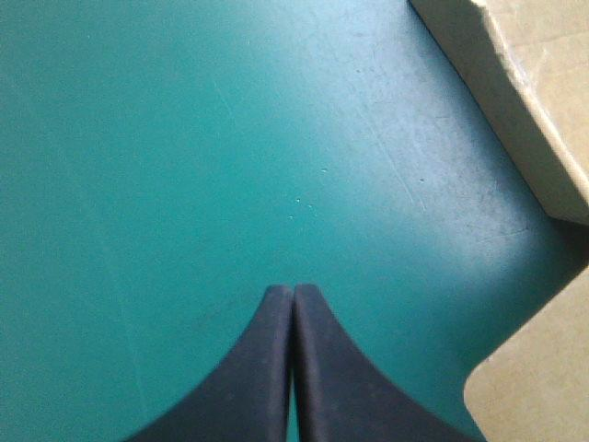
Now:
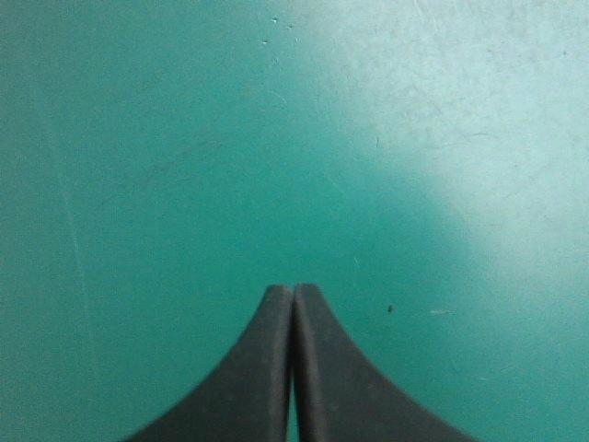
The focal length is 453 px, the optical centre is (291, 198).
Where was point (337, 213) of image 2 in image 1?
hidden
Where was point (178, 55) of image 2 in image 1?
[221, 227]
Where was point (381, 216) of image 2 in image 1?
[392, 358]
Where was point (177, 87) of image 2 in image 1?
[221, 252]
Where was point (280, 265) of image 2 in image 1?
hidden
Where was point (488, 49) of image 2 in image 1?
[462, 225]
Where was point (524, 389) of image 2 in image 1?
out of view
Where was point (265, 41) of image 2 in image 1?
[289, 217]
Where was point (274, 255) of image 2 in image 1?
hidden
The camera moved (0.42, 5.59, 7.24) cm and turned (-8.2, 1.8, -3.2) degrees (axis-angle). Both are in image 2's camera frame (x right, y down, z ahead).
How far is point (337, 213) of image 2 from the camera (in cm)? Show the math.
Same point in image 1: hidden, so can't triangulate
Estimated depth ≈ 25.5 cm
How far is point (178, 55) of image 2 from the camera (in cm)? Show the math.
Same point in image 1: (221, 227)
Lens distortion: small
Without the rotation = (221, 227) rotated by (8.2, -1.8, 3.2) degrees = (206, 158)
Disparity in y = 158 − 55 = 103 px
Pixels from centre = 158 − 198 = -40 px
Depth = (focal length × move down − pixels from centre × move ahead) ÷ disparity = (453 × 5.59 − (-40) × 7.24) ÷ 103 = (2532.27 − (-289.6)) ÷ 103 = 2821.87 ÷ 103 = 27.4 cm
